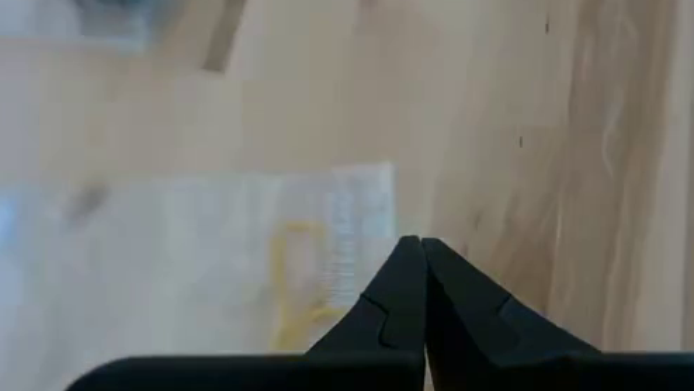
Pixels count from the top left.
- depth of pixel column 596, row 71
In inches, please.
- 6.7 in
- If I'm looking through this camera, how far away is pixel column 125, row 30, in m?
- 0.196 m
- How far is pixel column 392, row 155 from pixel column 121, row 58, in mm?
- 120 mm
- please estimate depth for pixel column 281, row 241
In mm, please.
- 170 mm
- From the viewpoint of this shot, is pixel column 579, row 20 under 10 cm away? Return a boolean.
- False
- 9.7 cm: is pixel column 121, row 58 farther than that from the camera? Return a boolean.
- True
